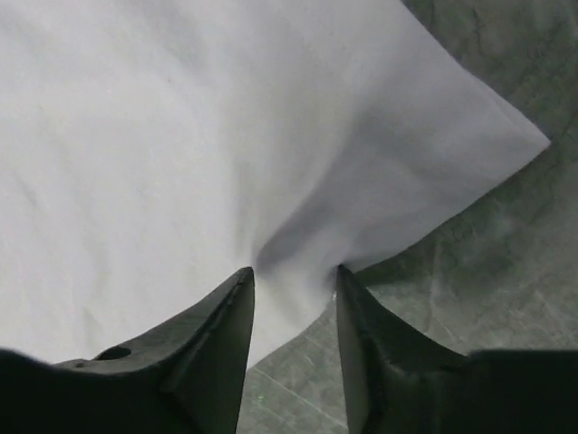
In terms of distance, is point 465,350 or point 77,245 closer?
point 465,350

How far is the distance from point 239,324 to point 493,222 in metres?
0.080

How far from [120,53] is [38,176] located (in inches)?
2.91

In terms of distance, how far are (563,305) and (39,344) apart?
0.268 meters

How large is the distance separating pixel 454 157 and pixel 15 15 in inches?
5.91

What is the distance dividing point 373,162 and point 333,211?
0.022m

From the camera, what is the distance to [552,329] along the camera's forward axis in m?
0.129

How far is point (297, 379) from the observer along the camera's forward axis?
0.184 m

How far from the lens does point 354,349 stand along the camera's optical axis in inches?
3.65

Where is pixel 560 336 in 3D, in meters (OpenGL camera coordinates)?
(0.088, -0.039, -0.129)

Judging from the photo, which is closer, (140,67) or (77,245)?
(140,67)

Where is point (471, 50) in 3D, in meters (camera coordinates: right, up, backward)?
(0.046, 0.042, -0.102)

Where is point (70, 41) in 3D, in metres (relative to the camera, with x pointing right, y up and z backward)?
(-0.072, 0.058, -0.142)

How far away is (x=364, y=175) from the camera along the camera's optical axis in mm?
127

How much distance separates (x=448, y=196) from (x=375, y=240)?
0.092 feet

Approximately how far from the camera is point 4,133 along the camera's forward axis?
0.174 metres

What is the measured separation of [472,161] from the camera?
0.375 ft

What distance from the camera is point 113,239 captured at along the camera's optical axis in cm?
18.1

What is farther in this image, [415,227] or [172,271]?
[172,271]

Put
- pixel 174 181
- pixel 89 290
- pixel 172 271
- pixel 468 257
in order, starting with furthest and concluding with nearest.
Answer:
pixel 89 290, pixel 172 271, pixel 174 181, pixel 468 257

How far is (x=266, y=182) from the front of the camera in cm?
14.1

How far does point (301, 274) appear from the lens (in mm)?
154

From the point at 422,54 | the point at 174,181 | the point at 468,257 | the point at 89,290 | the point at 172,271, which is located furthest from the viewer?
the point at 89,290
